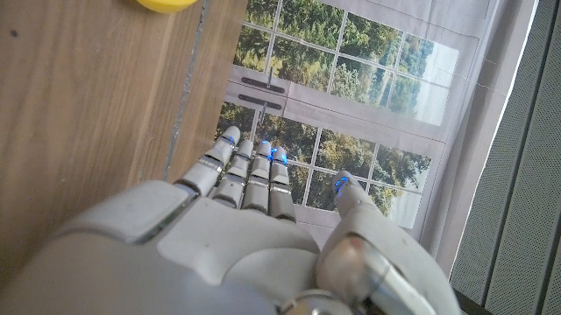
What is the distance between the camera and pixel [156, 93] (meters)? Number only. 0.229
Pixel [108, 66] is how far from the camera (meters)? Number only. 0.156
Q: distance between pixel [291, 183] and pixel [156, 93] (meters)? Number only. 0.431
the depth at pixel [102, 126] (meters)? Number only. 0.165
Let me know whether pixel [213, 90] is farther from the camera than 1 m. No
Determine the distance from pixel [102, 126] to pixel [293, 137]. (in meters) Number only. 0.468
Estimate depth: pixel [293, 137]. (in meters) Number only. 0.594
